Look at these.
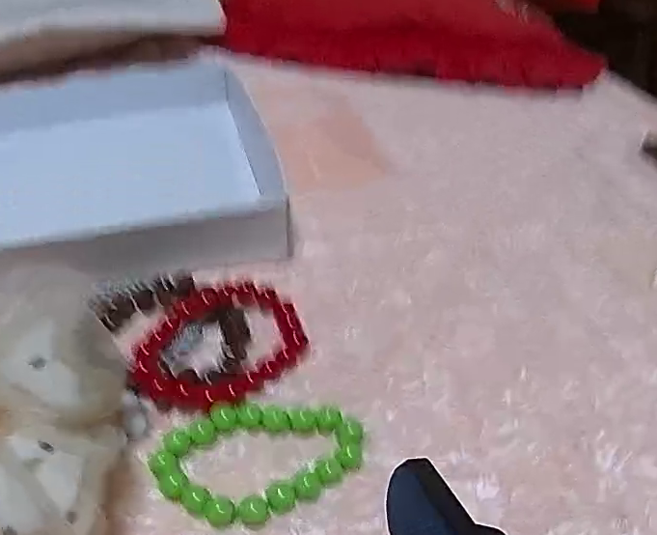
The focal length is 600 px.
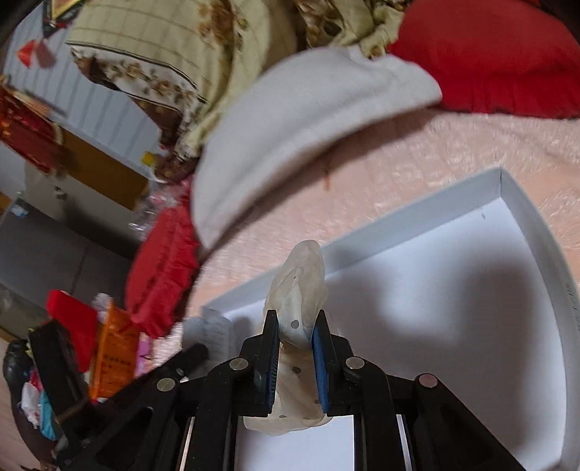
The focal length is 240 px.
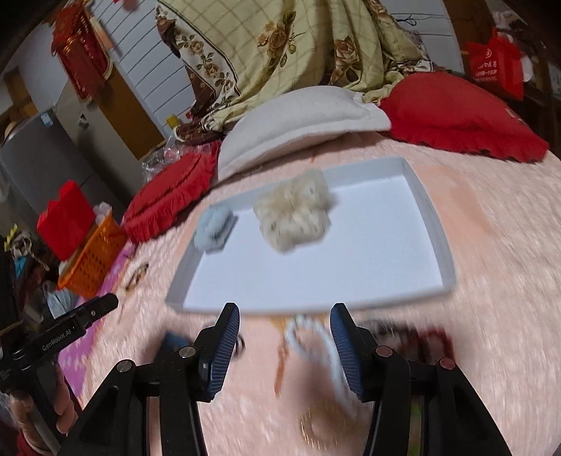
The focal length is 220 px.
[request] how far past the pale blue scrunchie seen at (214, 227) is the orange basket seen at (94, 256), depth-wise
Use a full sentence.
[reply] The orange basket seen at (94, 256) is more remote from the camera than the pale blue scrunchie seen at (214, 227) by 17.3 cm.
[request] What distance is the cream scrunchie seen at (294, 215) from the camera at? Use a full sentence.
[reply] The cream scrunchie seen at (294, 215) sits 26.9 cm from the camera.
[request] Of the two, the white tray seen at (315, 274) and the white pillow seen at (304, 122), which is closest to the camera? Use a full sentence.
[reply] When the white tray seen at (315, 274) and the white pillow seen at (304, 122) are compared by distance to the camera, the closer is the white tray.
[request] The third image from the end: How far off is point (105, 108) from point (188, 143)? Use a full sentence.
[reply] The vector from point (188, 143) to point (105, 108) has a length of 8.4 cm.
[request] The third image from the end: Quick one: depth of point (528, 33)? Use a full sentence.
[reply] Looking through the camera, point (528, 33) is about 50.6 cm away.
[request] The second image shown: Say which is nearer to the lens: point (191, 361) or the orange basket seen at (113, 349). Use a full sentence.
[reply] Of point (191, 361) and the orange basket seen at (113, 349), the camera is closer to point (191, 361).
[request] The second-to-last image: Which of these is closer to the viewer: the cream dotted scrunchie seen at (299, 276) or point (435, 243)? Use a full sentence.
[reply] Of the cream dotted scrunchie seen at (299, 276) and point (435, 243), the lower depth value goes to the cream dotted scrunchie seen at (299, 276).
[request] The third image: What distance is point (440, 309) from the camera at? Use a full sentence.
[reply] The camera sees point (440, 309) at a depth of 14.8 cm.
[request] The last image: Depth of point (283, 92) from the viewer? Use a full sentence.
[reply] The camera is separated from point (283, 92) by 71.3 cm.
